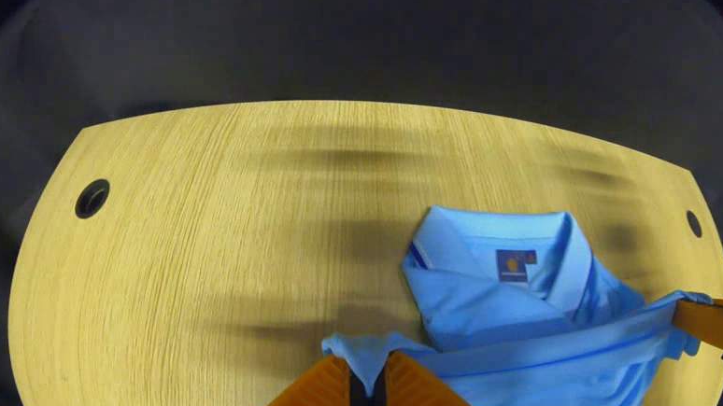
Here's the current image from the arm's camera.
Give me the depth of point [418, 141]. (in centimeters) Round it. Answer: Roughly 30 centimeters from the viewpoint.
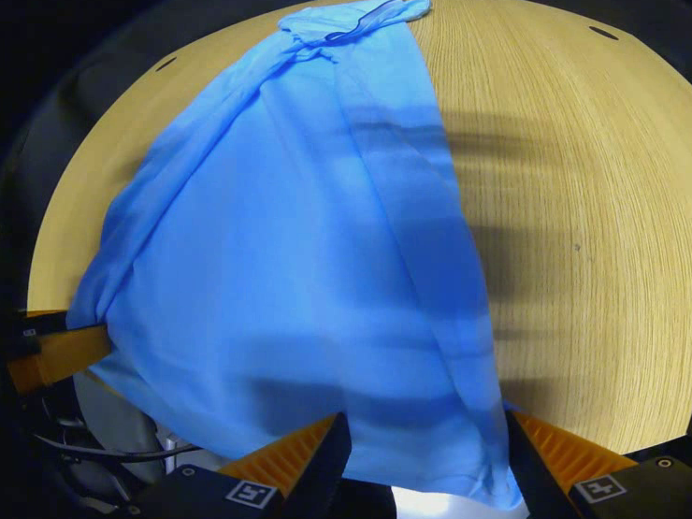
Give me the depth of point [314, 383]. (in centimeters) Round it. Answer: Roughly 14 centimeters from the viewpoint.
